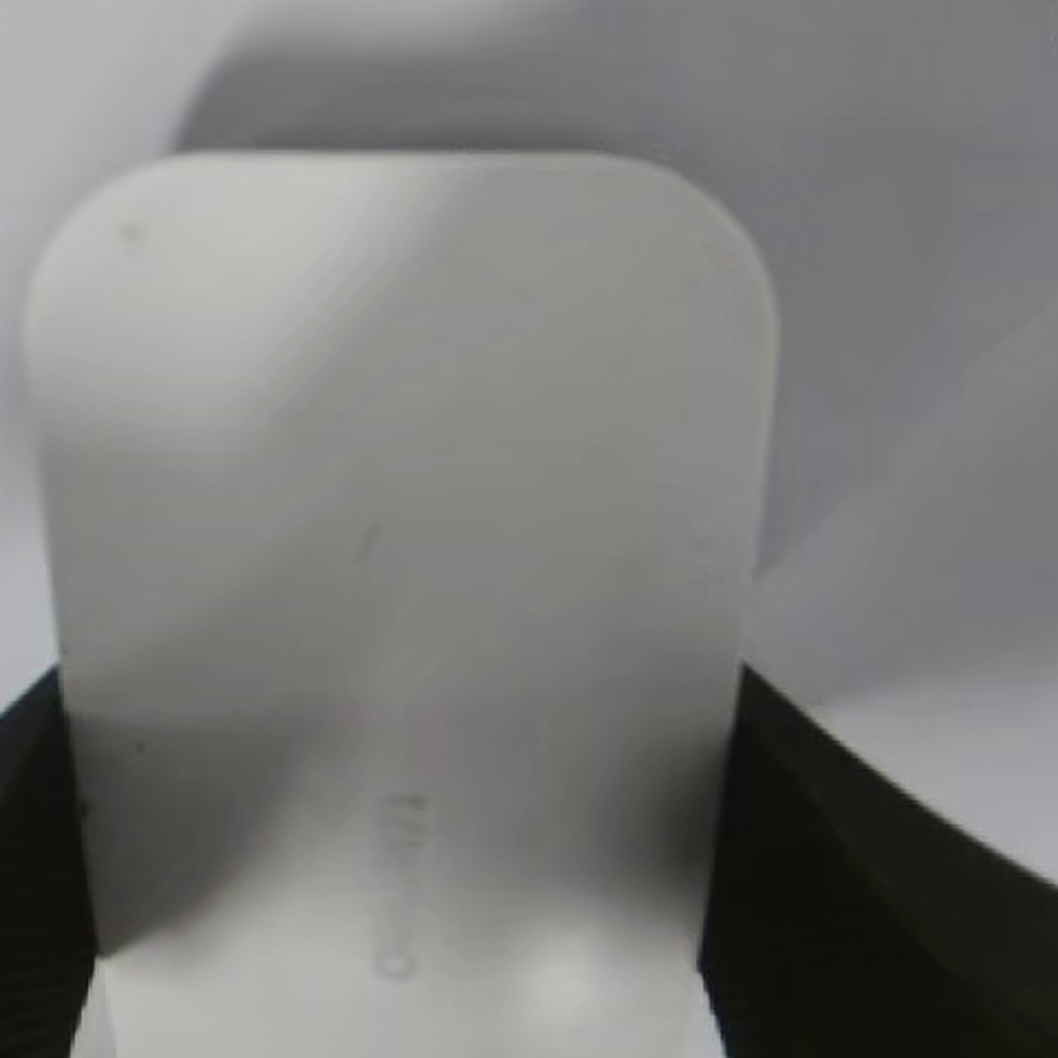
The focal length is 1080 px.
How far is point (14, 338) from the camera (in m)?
0.136
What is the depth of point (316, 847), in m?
0.104
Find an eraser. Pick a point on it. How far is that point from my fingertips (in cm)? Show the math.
Where the fingertips would meet: at (393, 715), depth: about 12.1 cm
Eraser: at (400, 508), depth: about 9.4 cm
Ahead = object depth - fingertip depth = 9.4 - 12.1 = -2.7 cm
Right of the fingertips: about 0.1 cm
Down from the fingertips: about -2.4 cm
Distance = sqrt(ahead^2 + right^2 + down^2) = sqrt((-2.7)^2 + 0.1^2 + (-2.4)^2) = 3.6 cm
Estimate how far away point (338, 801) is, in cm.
10.2
